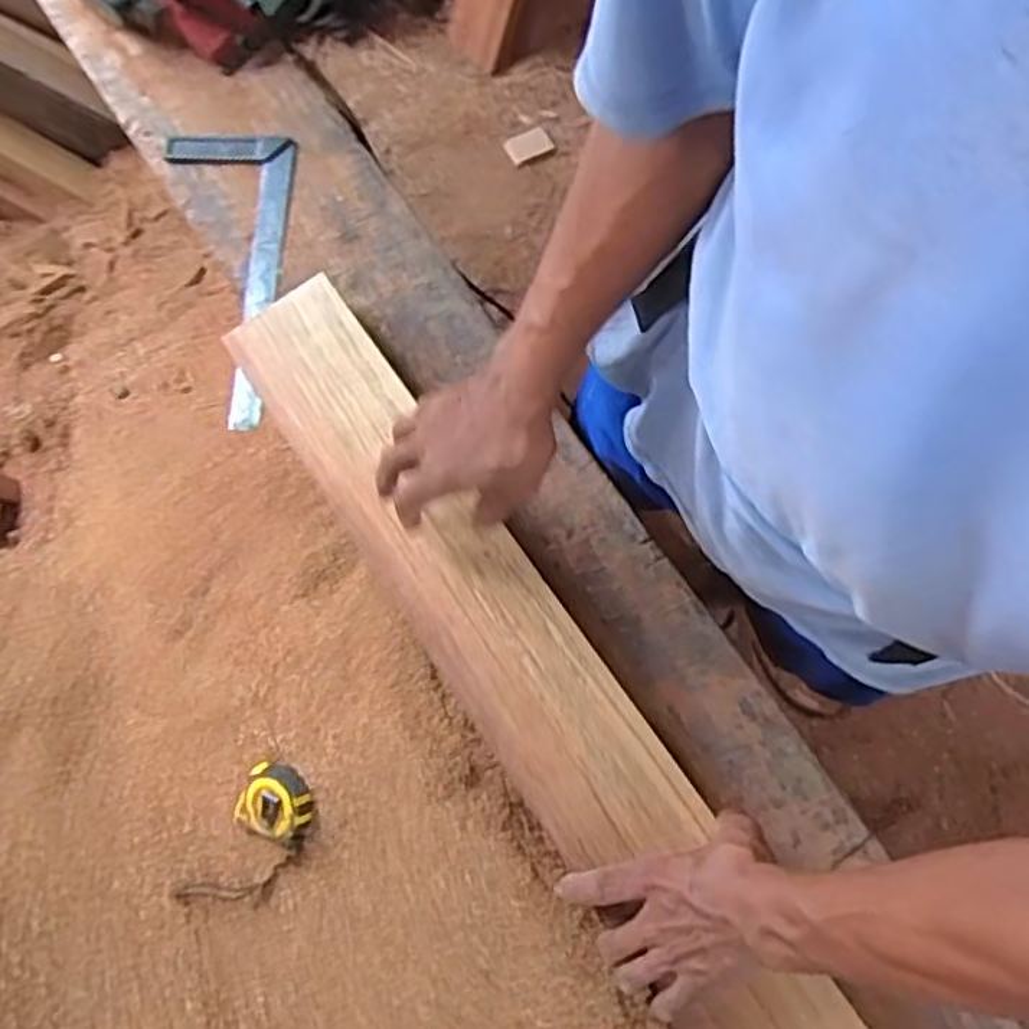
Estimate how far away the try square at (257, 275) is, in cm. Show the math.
Edges: (232, 136), (232, 431)
True size ≈ 28.3 cm
Size in the image = 431 - 136 = 295 px
Focal length ≈ 860 px
Depth = focal length × true size / size in the image = 860 × 28.3 / 295 = 82.5 cm
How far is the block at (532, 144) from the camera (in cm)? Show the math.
Edges: (507, 156), (550, 137)
True size ≈ 8.1 cm
Size in the image = √((550 - 507)² + (156 - 137)²) = 47 px
Depth = focal length × true size / size in the image = 860 × 8.1 / 47 = 148.2 cm
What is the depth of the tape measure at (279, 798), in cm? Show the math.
Edges: (295, 767), (261, 837)
True size ≈ 7.0 cm
Size in the image = √((295 - 261)² + (837 - 767)²) = 78 px
Depth = focal length × true size / size in the image = 860 × 7.0 / 78 = 77.2 cm
